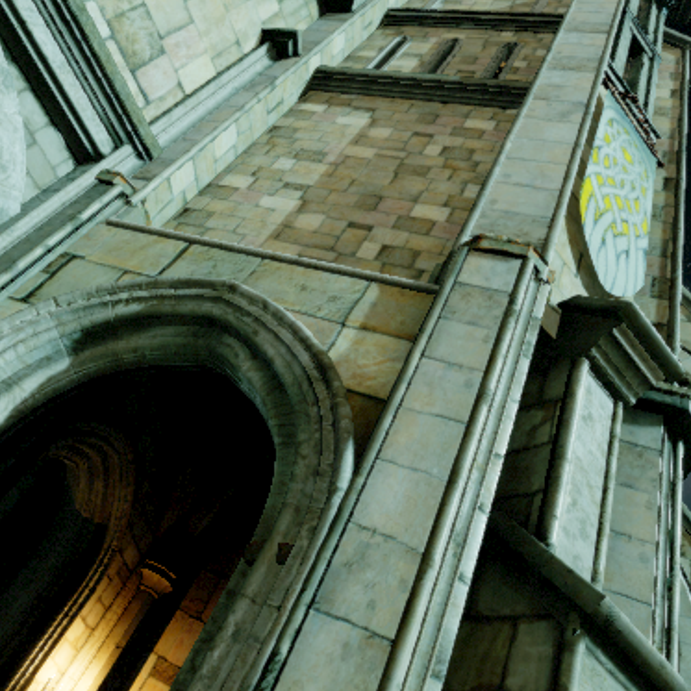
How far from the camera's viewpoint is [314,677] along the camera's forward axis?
8.72ft

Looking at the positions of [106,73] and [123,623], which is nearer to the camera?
[106,73]

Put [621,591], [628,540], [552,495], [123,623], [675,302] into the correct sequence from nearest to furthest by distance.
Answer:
1. [552,495]
2. [621,591]
3. [628,540]
4. [675,302]
5. [123,623]

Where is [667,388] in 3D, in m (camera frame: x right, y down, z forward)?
(2.82, 0.41, 5.74)

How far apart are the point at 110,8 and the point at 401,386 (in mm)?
5946

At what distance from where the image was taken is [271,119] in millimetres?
8871

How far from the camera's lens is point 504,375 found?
14.3ft

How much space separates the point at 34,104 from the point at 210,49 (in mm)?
3164

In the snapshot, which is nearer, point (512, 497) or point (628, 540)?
point (512, 497)

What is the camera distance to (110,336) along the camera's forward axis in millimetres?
4868

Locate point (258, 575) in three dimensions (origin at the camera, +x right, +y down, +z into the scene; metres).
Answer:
(-0.48, 1.25, 3.11)

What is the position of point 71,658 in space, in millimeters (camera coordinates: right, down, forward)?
(-3887, 4446, 7689)

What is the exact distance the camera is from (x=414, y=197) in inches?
288

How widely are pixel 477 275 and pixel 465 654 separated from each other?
2839 millimetres

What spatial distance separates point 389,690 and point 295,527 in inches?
40.9

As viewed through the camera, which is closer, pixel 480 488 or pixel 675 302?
pixel 480 488

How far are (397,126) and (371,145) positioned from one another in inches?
27.1

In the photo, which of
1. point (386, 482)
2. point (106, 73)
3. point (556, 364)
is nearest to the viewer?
point (386, 482)

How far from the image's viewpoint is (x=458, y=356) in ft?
14.1

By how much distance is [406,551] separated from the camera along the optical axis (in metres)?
3.16

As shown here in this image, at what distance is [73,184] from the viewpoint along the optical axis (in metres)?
6.00

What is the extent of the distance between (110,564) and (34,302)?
15.5 feet

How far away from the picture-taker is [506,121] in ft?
29.0
